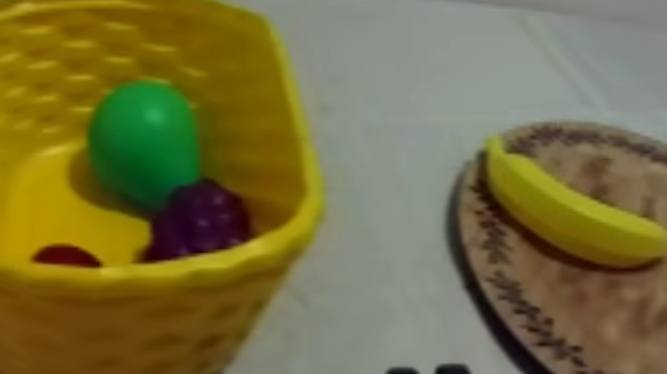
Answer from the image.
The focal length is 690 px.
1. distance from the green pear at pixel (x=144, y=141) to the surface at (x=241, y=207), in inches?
2.6 inches
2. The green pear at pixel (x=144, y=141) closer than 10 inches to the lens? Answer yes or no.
no
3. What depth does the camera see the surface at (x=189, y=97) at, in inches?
16.3 inches
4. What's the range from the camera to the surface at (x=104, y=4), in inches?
15.3 inches
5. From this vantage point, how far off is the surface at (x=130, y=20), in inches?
15.6 inches
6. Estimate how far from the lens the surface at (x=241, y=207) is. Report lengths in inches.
13.8 inches
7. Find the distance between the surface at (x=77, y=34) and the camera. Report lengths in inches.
15.5 inches
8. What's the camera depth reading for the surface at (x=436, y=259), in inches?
15.4 inches
